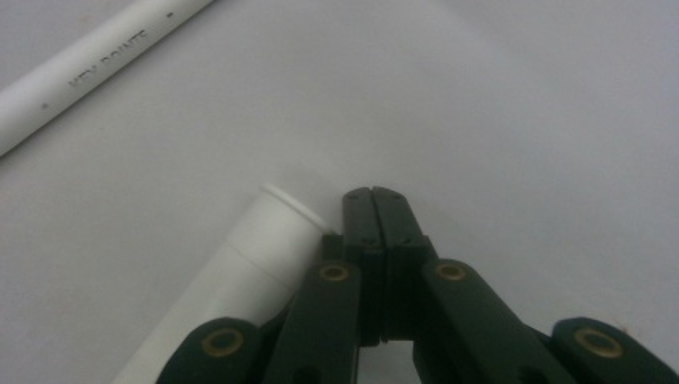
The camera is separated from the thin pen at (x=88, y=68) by 11 cm.
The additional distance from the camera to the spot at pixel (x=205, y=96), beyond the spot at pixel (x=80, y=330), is 2 cm.
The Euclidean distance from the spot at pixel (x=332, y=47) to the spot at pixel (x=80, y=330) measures 12 cm.
